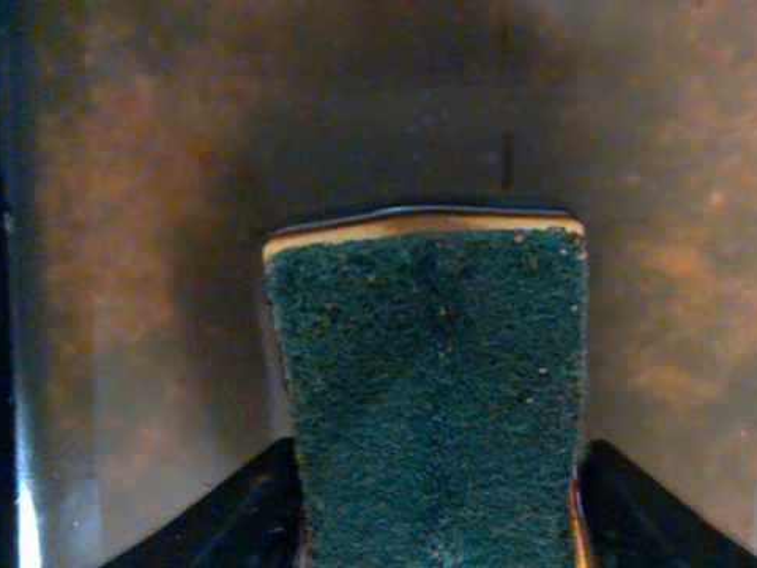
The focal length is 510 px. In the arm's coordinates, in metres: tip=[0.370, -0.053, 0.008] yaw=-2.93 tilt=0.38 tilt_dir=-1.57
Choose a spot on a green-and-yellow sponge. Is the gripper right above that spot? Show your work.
Green-and-yellow sponge: pixel (431, 393)
Where the gripper would land: (437, 466)
Offset right in the image ~ -0.002 m
Offset up in the image ~ 0.019 m
Image right, in the arm's axes = (cos(yaw), sin(yaw)) = (cos(-2.93), sin(-2.93)) = (-0.978, -0.210)
Image up, in the arm's axes = (-sin(yaw), cos(yaw)) = (0.210, -0.978)
Move = offset right * image right + offset up * image up = -0.002 * (-0.978, -0.210) + 0.019 * (0.210, -0.978) = (0.006, -0.018) m
New position = tip + move = (0.370, -0.053) + (0.006, -0.018) = (0.376, -0.071) m
Length of the move = sqrt(0.006**2 + (-0.018)**2) = 0.019 m
Lined up (within 0.02 m)? 0.019 < 0.02, so yes
